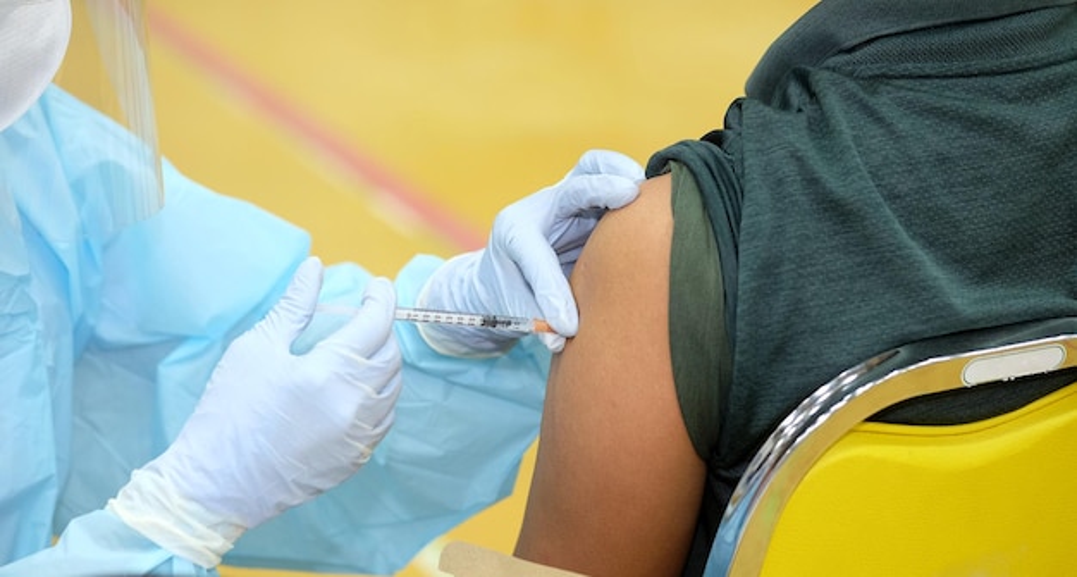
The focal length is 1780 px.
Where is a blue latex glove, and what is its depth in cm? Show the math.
Pixel: (270, 424)
Endpoints: (150, 538), (394, 304)
Apparent span = √((394 - 150)² + (538 - 304)²) = 338 px
Physical span ≈ 16.6 cm
Depth = focal length × physical span / apparent span = 1780 × 16.6 / 338 = 87.4 cm
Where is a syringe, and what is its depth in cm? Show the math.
Pixel: (458, 319)
Endpoints: (319, 307), (553, 329)
Apparent span = √((553 - 319)² + (329 - 307)²) = 235 px
Physical span ≈ 12.1 cm
Depth = focal length × physical span / apparent span = 1780 × 12.1 / 235 = 91.7 cm
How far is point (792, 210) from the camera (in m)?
0.78
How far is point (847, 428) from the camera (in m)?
0.75
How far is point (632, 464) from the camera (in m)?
0.80
